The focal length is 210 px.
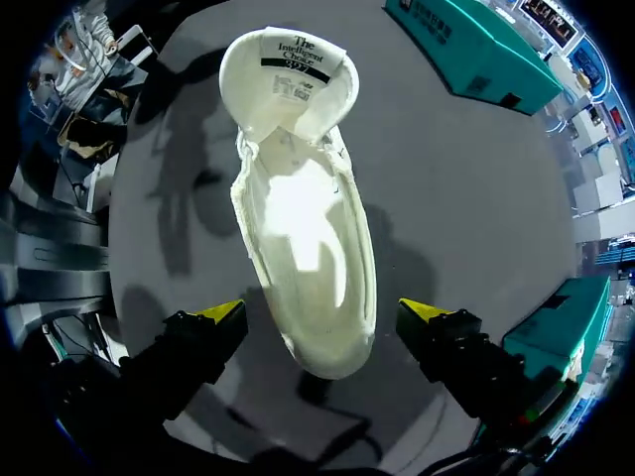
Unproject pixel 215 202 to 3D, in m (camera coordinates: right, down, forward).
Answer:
(-0.125, -0.030, 0.225)

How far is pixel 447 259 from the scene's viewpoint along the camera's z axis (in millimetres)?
215

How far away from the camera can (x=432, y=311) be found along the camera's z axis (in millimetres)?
86

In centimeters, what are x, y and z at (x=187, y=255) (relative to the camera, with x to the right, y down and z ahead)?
(-16.3, 3.3, 21.6)

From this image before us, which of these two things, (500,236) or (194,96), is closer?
(500,236)

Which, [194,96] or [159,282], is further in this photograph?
[194,96]

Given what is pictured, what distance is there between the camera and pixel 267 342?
20.4cm

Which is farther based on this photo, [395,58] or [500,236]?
[395,58]

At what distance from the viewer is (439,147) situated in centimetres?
23.5

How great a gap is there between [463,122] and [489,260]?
0.689 feet

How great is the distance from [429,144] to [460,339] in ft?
0.823

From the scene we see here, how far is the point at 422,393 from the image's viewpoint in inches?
7.51

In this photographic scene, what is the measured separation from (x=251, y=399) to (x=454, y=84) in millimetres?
556

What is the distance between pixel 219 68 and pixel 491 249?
520mm

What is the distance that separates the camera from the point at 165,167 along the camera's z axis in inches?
9.18

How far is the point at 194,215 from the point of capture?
0.731 ft

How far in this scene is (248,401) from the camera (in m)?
0.190

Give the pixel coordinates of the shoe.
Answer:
[309, 228]
